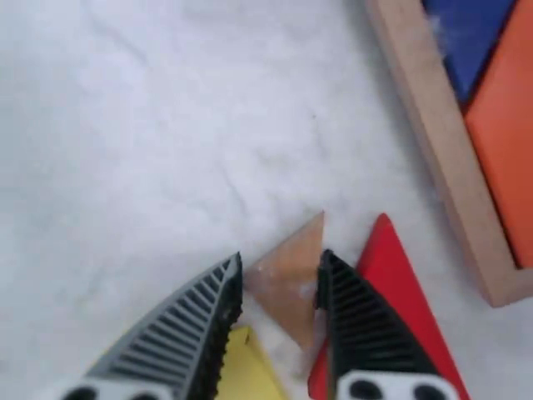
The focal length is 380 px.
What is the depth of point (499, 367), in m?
0.131
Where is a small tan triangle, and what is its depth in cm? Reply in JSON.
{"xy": [291, 279], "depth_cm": 11.7}
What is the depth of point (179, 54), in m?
0.107
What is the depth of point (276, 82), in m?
0.108
